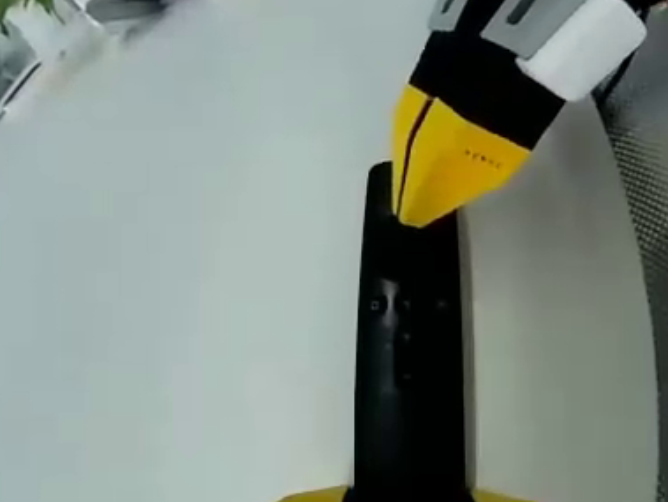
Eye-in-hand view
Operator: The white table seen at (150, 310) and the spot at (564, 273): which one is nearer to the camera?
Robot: The spot at (564, 273).
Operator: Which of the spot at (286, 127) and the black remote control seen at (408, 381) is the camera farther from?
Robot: The spot at (286, 127).
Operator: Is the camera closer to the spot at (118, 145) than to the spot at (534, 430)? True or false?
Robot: False.
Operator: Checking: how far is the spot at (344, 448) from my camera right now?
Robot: 12.2 centimetres.
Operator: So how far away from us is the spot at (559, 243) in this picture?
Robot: 13.8 centimetres.
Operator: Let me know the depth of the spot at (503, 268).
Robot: 13.9 centimetres.
